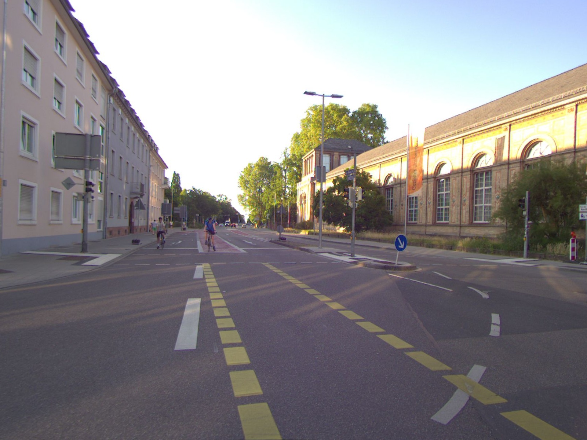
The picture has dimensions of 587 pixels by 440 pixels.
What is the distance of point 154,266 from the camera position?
1122 cm

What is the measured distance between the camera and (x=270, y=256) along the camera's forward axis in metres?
15.1

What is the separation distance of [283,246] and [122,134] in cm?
2209

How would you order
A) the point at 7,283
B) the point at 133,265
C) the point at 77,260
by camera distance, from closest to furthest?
the point at 7,283
the point at 133,265
the point at 77,260

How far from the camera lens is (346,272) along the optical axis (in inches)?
411

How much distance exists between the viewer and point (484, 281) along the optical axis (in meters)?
10.1

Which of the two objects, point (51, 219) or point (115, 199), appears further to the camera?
point (115, 199)

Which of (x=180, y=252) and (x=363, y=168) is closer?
(x=180, y=252)

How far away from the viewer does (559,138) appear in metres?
24.9

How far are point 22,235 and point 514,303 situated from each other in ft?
55.9

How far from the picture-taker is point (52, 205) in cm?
1766

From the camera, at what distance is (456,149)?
33965 millimetres

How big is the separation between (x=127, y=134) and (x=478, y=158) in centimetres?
3302

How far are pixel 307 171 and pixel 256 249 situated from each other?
59.5 metres

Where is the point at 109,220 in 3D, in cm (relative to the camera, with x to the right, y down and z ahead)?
(-1540, 8, 2957)

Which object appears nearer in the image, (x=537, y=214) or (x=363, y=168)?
(x=537, y=214)

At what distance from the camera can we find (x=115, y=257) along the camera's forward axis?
1344cm

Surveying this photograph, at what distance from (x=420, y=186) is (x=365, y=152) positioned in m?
22.9

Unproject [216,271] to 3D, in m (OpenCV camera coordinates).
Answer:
(-2.19, 1.42, 10.16)

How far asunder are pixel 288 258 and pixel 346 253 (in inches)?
154

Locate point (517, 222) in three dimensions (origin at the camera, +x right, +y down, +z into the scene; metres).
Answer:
(13.27, 0.15, 22.07)

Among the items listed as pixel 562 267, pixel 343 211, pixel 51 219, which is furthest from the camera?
pixel 343 211

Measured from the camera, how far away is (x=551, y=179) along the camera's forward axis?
19664 millimetres
